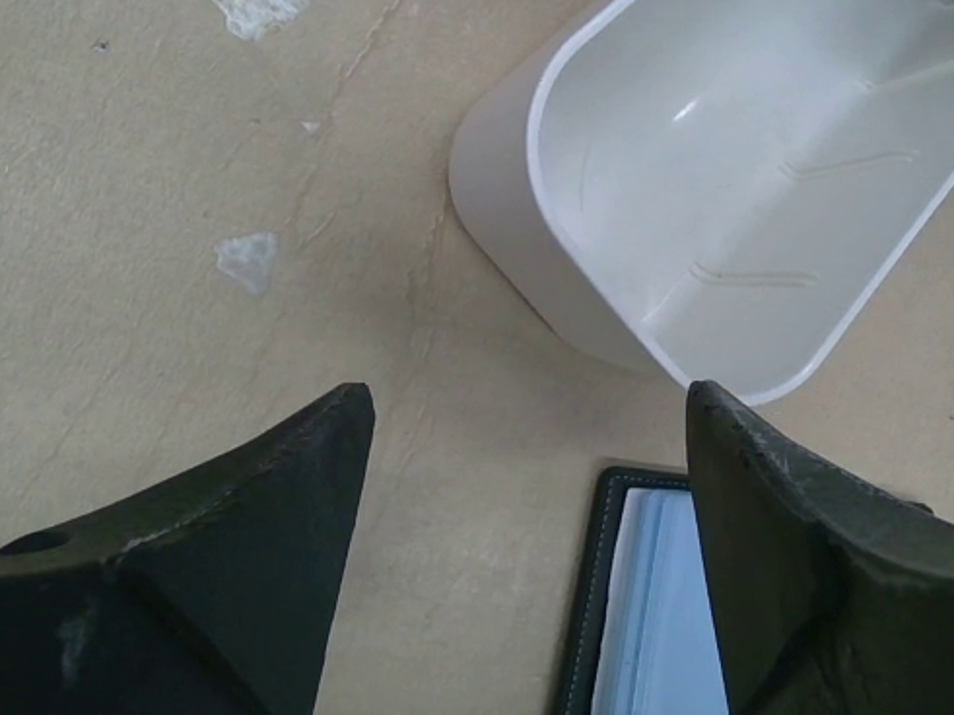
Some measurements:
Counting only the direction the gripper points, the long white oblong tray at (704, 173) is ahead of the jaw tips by 5 inches.
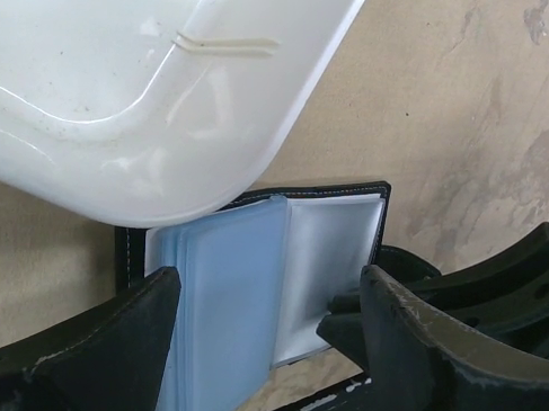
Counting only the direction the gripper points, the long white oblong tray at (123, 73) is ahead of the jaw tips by 2 inches.
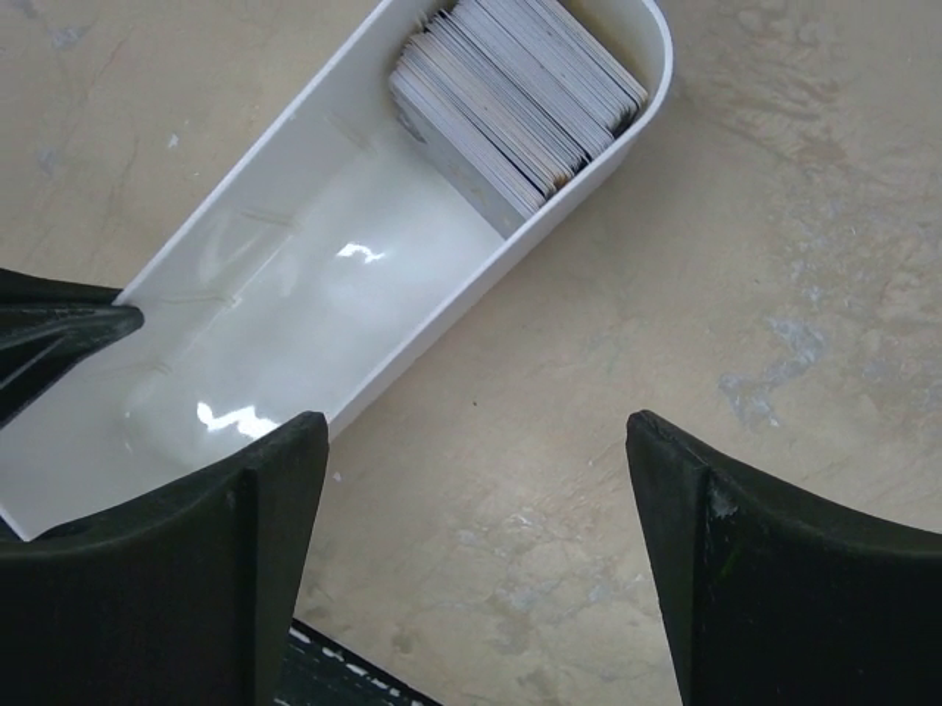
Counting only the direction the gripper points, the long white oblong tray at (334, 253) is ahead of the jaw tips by 6 inches.
